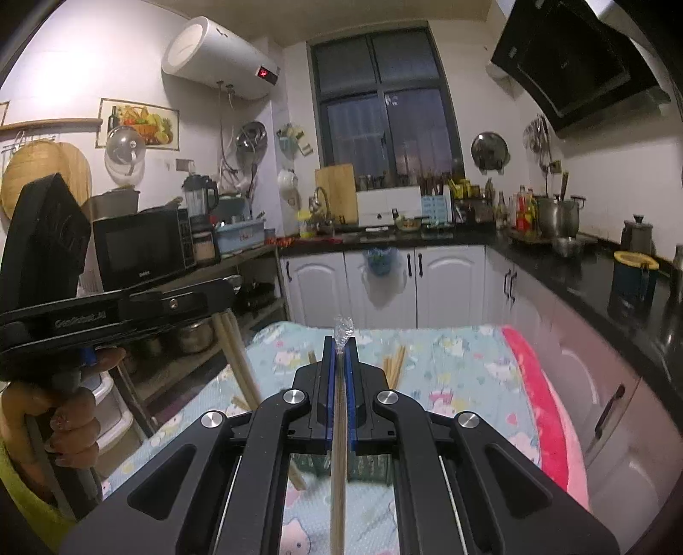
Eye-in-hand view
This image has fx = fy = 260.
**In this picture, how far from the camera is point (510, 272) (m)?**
0.91 m

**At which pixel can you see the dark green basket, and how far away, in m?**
(363, 468), 0.29 m

